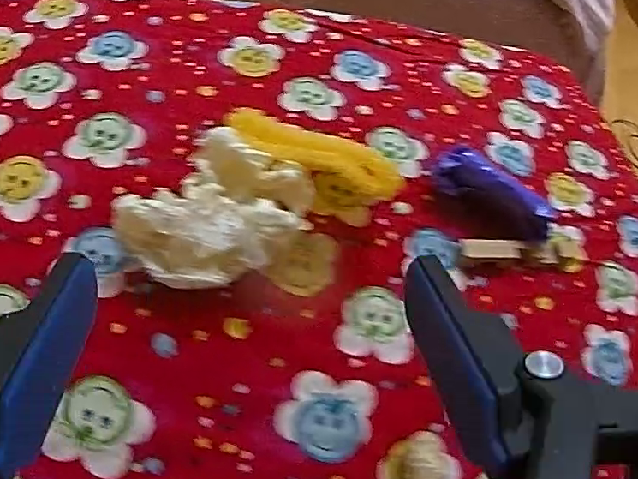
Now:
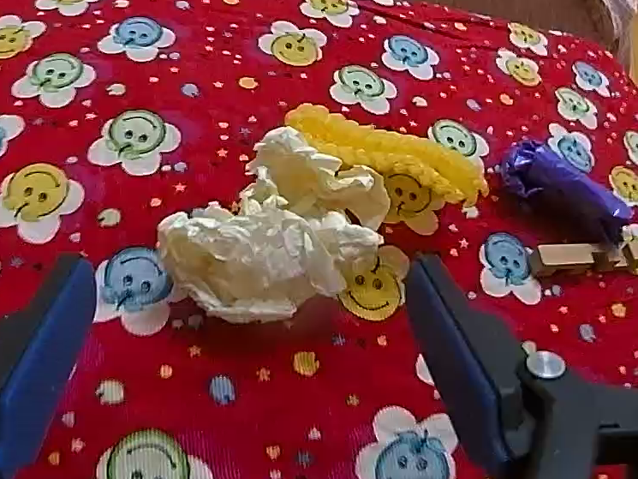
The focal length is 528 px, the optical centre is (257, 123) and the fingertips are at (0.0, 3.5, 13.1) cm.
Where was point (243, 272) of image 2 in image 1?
[182, 244]
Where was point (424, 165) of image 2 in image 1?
[351, 164]
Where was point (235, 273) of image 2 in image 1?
[175, 246]
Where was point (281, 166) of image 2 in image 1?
[219, 159]
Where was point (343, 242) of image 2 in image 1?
[266, 222]
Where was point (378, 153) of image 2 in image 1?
[312, 152]
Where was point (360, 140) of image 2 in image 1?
[297, 140]
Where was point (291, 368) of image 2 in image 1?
[223, 331]
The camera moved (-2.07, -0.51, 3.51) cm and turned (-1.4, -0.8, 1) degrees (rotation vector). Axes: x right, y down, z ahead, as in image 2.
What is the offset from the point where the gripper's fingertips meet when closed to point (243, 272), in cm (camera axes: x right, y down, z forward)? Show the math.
In image 1: (182, 244)
Lens distortion: small
Without the rotation = (182, 244) rotated by (1.4, 0.8, -1) degrees = (192, 231)
Parallax in x = 192 - 243 = -51 px
Pixels from centre = 192 - 257 = -65 px
Depth = (focal length * move right - pixels from centre * move ahead) / parallax = (528 * (-2.07) - (-65) * 3.51) / (-51) = (-1092.96 - (-228.15)) / (-51) = -864.81 / (-51) = 17.0 cm
Right of the camera = (x - centre x) * depth / focal length = (243 - 257) * 17.0 / 528 = -0.5 cm
Down from the camera = (y - centre y) * depth / focal length = (272 - 123) * 17.0 / 528 = 4.8 cm
Offset = (right, down, depth) - fingertips = (-0.5, 4.8, 17.0) - (0.0, 3.5, 13.1) = (-0.5, 1.3, 3.9) cm
Is that point where the fingertips would close? no
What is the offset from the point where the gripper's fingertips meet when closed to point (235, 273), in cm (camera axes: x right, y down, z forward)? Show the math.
In image 1: (175, 246)
Lens distortion: small
Without the rotation = (175, 246) rotated by (1.4, 0.8, -1) degrees = (185, 234)
Parallax in x = 185 - 235 = -50 px
Pixels from centre = 185 - 257 = -72 px
Depth = (focal length * move right - pixels from centre * move ahead) / parallax = (528 * (-2.07) - (-72) * 3.51) / (-50) = (-1092.96 - (-252.72)) / (-50) = -840.24 / (-50) = 16.8 cm
Right of the camera ≈ -0.7 cm
Down from the camera ≈ 4.9 cm
Offset = (right, down, depth) - fingertips = (-0.7, 4.9, 16.8) - (0.0, 3.5, 13.1) = (-0.7, 1.4, 3.7) cm
Is that point where the fingertips would close? no
